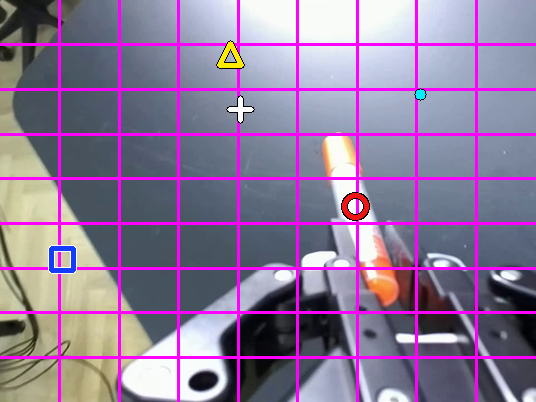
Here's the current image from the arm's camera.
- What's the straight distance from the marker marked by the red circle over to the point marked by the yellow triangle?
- roughly 368 millimetres
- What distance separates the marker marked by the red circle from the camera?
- roughly 172 millimetres
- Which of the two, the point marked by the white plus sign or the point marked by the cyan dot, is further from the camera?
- the point marked by the white plus sign
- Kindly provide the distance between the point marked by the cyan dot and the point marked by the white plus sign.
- roughly 196 millimetres
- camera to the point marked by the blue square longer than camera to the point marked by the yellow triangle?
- yes
